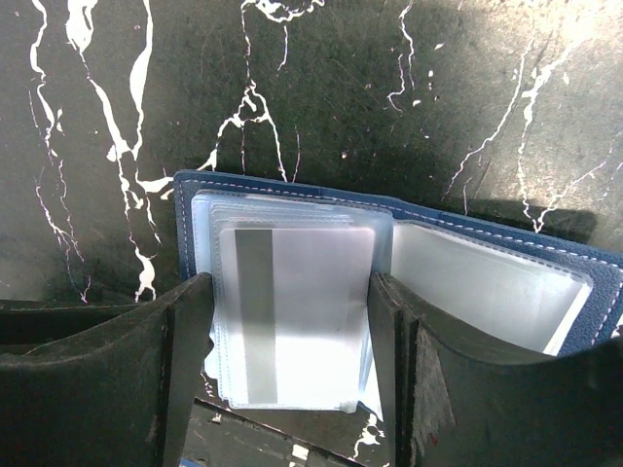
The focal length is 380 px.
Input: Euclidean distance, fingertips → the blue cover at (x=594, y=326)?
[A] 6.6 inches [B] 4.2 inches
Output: [B]
